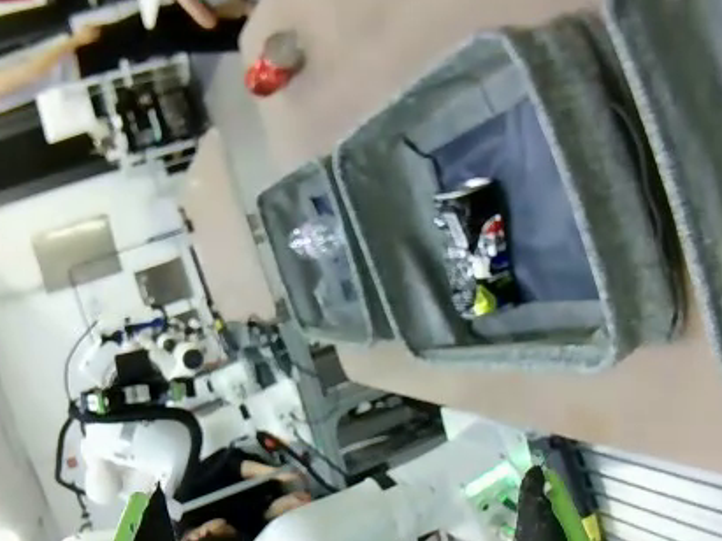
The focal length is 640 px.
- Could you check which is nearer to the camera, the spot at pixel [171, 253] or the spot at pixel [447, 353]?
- The spot at pixel [447, 353] is closer.
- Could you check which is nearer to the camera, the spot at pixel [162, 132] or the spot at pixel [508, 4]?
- The spot at pixel [508, 4] is closer.
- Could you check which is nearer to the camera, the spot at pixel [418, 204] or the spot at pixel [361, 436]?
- The spot at pixel [418, 204] is closer.
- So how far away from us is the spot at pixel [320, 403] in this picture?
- Around 6.2 ft.
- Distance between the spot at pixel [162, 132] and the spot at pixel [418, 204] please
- The distance is about 15.3 ft.
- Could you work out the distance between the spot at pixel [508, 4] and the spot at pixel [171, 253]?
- Roughly 19.1 ft.
